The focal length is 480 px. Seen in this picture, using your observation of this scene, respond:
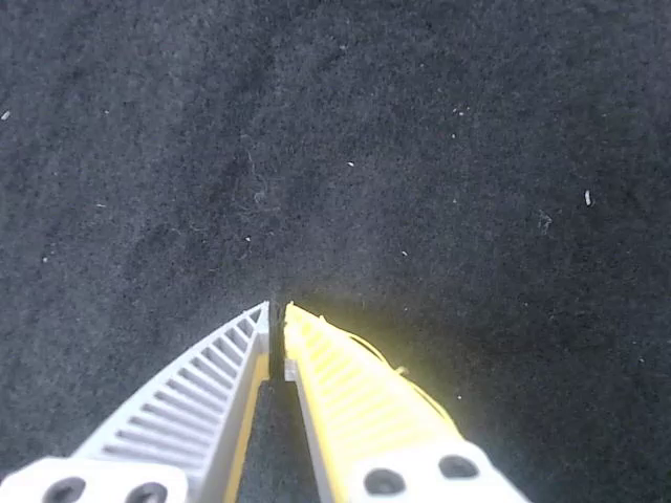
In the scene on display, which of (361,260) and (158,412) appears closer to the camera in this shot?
(158,412)

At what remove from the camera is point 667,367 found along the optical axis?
13.0cm

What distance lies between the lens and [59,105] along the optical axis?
0.460 feet

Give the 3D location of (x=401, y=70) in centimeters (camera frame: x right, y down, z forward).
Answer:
(2.2, -5.0, 13.8)

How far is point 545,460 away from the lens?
0.130 m

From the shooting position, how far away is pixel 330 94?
0.138 m

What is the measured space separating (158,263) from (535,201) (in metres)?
0.108

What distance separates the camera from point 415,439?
0.262 ft

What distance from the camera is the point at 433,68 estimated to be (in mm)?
138

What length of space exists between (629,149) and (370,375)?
102mm

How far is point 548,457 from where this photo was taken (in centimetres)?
13.0

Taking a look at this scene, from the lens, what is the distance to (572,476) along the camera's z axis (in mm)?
129

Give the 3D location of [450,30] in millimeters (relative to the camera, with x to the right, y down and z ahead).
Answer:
(37, -62, 139)

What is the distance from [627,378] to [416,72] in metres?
0.103

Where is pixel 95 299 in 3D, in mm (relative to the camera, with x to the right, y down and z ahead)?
(-65, 15, 136)

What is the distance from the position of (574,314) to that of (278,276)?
83 millimetres

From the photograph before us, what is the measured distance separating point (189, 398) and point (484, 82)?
0.114 metres

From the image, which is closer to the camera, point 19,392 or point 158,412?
point 158,412

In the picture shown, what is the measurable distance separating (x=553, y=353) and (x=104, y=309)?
126 mm

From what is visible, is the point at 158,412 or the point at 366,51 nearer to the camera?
the point at 158,412

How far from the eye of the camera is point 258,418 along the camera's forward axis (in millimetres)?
131
